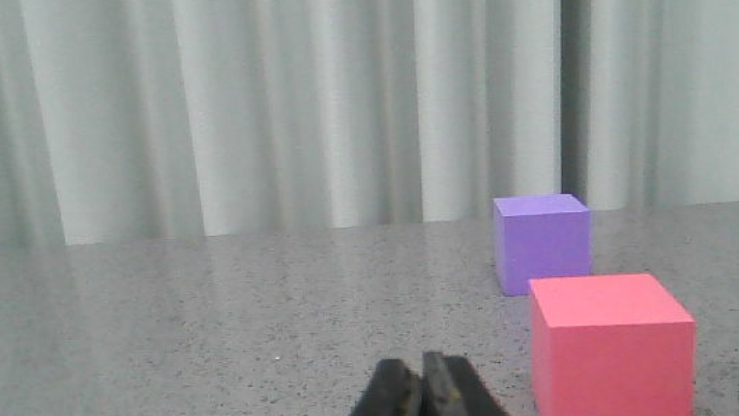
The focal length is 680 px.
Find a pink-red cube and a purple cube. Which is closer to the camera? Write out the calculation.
Pink-red cube: at (614, 340), depth: about 28.1 cm
Purple cube: at (544, 230), depth: about 47.8 cm
Depths: 28.1 < 47.8
Closer: pink-red cube
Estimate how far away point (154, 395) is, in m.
0.38
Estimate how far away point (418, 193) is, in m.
0.73
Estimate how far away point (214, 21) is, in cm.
66.4
